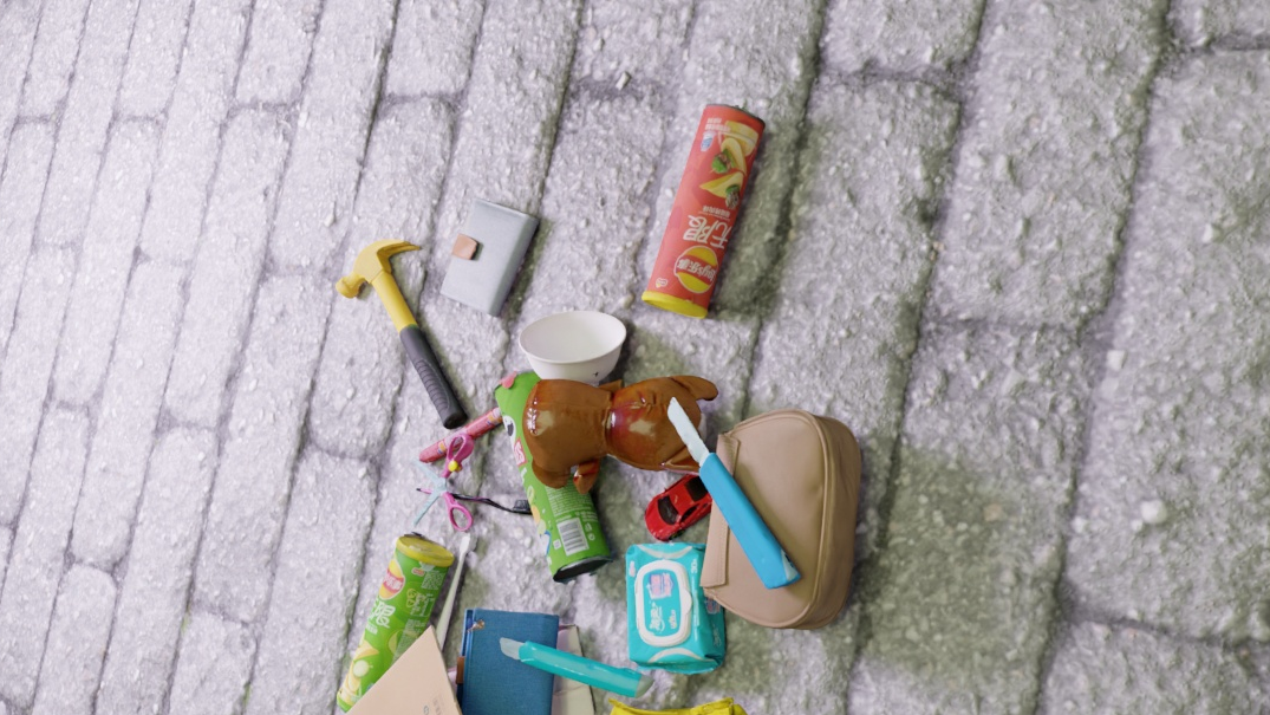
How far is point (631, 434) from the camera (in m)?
1.05
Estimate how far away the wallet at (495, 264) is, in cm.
132.6
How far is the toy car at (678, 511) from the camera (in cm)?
112.5
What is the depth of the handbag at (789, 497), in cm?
102.9
